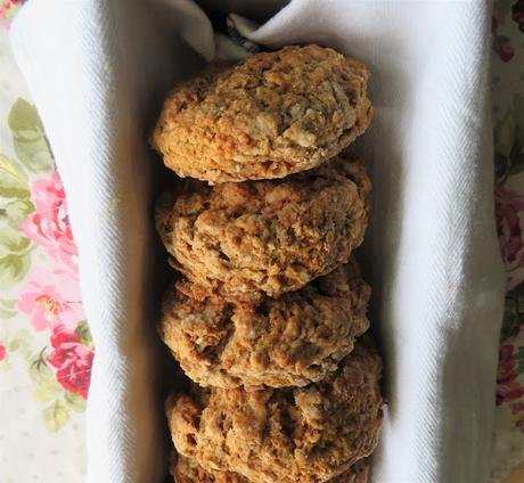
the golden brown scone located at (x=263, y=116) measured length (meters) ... 0.07
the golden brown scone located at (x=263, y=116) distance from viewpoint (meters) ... 0.31
